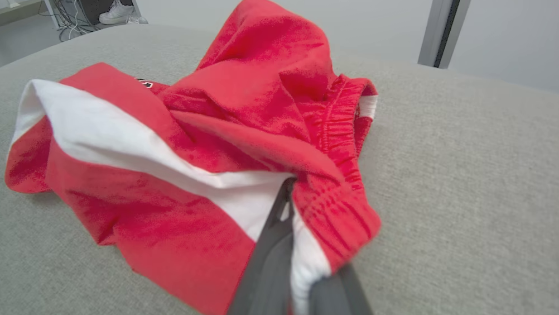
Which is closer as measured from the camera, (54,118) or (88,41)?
(54,118)

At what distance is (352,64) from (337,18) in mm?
355

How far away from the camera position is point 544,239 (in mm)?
133

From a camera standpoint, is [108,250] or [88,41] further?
[88,41]

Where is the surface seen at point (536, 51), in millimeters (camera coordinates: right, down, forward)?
(454, -190, 439)

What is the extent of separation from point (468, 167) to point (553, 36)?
46.1 cm

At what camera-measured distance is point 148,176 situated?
0.415 feet

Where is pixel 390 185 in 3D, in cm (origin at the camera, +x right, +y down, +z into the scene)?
(7.2, 1.8, 17.2)

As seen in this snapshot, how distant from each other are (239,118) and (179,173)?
36 mm

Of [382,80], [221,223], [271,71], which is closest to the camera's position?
[221,223]

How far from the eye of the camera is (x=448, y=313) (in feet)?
0.376

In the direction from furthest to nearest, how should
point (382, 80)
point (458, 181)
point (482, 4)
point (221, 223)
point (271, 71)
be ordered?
point (482, 4)
point (382, 80)
point (458, 181)
point (271, 71)
point (221, 223)

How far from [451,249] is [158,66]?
356mm

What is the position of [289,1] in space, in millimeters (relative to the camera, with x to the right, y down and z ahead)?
(25, -368, 657)

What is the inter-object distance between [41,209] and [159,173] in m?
0.137

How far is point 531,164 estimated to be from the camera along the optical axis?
0.175 meters

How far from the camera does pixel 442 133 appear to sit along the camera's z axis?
0.679 feet

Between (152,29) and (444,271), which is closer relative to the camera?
(444,271)

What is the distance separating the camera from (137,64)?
358 millimetres

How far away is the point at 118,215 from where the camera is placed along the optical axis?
14.3 centimetres

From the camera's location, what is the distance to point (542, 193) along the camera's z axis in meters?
0.155

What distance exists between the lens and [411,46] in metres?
0.556

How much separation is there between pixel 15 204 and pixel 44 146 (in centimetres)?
5.7
